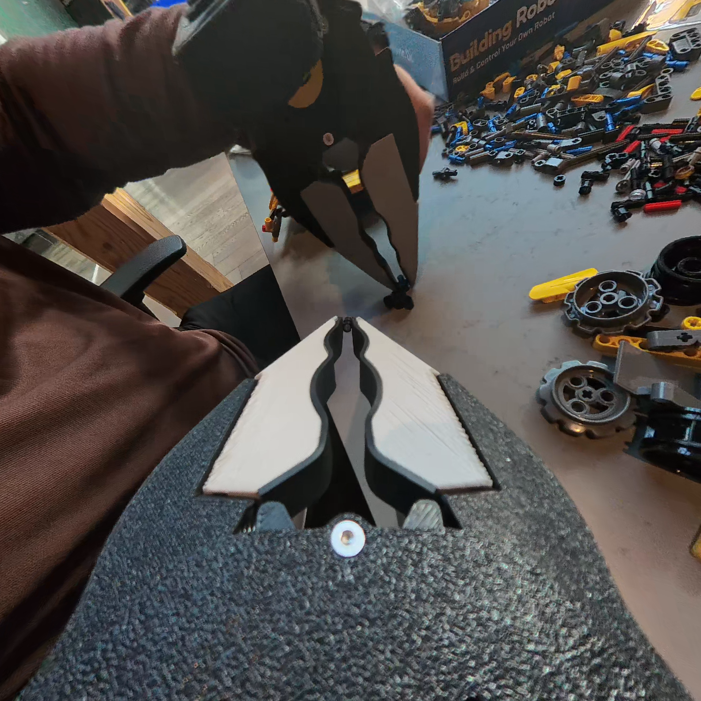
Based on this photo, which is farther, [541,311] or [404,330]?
[404,330]

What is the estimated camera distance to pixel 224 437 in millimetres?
75

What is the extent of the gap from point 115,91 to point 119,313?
0.19 m

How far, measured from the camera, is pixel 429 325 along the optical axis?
214 mm

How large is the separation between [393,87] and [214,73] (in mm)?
106

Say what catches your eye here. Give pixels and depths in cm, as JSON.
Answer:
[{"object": "chair armrest", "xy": [148, 261], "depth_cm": 50.6}, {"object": "yellow panel", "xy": [561, 282], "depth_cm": 18.2}, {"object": "dark box", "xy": [493, 49], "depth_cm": 30.1}]

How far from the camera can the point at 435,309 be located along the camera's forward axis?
0.718ft

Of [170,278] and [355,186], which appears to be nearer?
[355,186]

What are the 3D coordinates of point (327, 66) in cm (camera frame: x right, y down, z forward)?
(-1.1, -13.8, 14.2)

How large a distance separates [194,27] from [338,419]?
191mm

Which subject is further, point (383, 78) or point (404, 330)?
point (404, 330)

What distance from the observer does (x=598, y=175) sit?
209mm

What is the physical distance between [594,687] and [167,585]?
6.0 cm

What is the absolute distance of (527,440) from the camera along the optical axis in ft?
0.52

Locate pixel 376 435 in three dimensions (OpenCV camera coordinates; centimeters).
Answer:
(0.7, 2.2, 7.6)

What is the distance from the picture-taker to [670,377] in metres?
0.14

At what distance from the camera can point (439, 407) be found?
3.34 inches

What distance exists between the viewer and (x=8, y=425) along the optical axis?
18.2 centimetres
